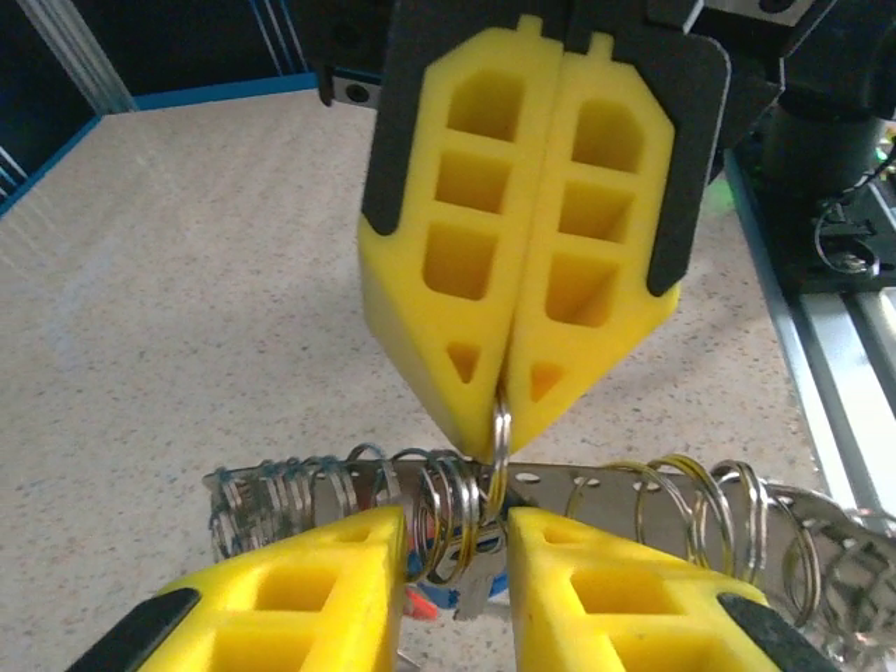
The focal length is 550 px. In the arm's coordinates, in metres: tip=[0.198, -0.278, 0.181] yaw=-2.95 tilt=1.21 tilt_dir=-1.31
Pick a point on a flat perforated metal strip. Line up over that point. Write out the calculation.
Flat perforated metal strip: pixel (616, 490)
Spot straight below the gripper: (459, 545)
Offset right in the image ~ 0.029 m
Offset up in the image ~ 0.010 m
Image right, in the arm's axes = (cos(yaw), sin(yaw)) = (cos(-2.95), sin(-2.95)) = (-0.982, -0.190)
Image up, in the arm's axes = (-sin(yaw), cos(yaw)) = (0.190, -0.982)
Move = offset right * image right + offset up * image up = 0.029 * (-0.982, -0.190) + 0.010 * (0.190, -0.982) = (-0.027, -0.015) m
Goal = tip + move = (0.198, -0.278) + (-0.027, -0.015) = (0.171, -0.293) m
Distance to move = sqrt((-0.027)**2 + (-0.015)**2) = 0.031 m
Already lined up (within 0.02 m)? 0.031 >= 0.02, so no
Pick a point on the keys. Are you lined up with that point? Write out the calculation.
Keys: pixel (445, 599)
Spot straight below the gripper: (459, 545)
Offset right in the image ~ -0.006 m
Offset up in the image ~ -0.004 m
Image right, in the arm's axes = (cos(yaw), sin(yaw)) = (cos(-2.95), sin(-2.95)) = (-0.982, -0.190)
Image up, in the arm's axes = (-sin(yaw), cos(yaw)) = (0.190, -0.982)
Move = offset right * image right + offset up * image up = -0.006 * (-0.982, -0.190) + (-0.004) * (0.190, -0.982) = (0.005, 0.005) m
Goal = tip + move = (0.198, -0.278) + (0.005, 0.005) = (0.203, -0.273) m
Distance to move = sqrt(0.005**2 + 0.005**2) = 0.007 m
Lined up (within 0.02 m)? 0.007 < 0.02, so yes
